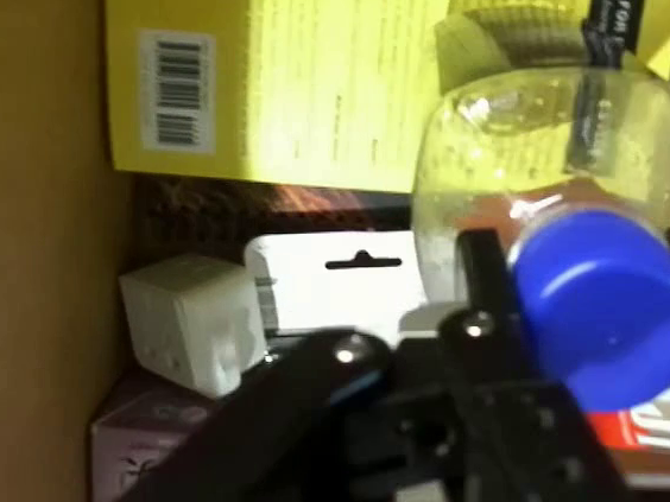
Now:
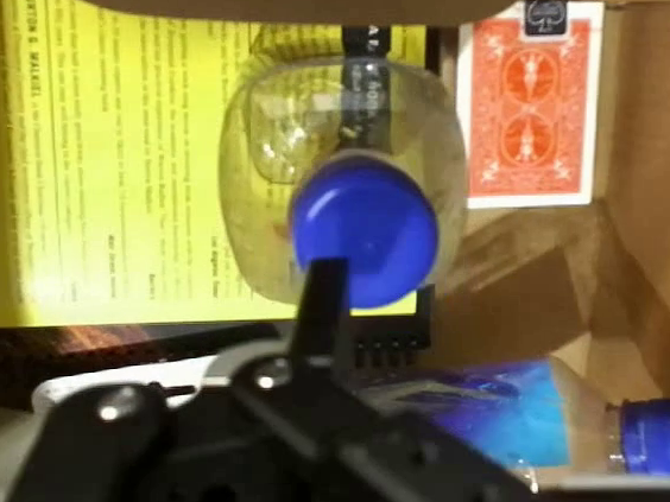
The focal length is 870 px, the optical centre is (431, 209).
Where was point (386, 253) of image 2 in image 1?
moved
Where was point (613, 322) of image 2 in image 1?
out of view
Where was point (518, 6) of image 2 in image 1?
out of view
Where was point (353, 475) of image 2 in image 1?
on the gripper
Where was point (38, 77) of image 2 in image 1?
out of view
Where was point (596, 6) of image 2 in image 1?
out of view
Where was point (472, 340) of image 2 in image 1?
out of view
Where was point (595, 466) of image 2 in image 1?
out of view
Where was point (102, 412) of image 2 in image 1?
on the gripper
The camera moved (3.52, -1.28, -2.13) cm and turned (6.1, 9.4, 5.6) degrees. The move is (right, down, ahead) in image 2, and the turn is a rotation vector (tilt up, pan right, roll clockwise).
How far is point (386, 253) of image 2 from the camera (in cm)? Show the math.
Same point in image 1: it moved, so can't triangulate
Depth by eye ≈ 18.1 cm
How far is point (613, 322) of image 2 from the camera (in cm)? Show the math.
Same point in image 1: out of view, so can't triangulate
Depth by eye ≈ 41.4 cm
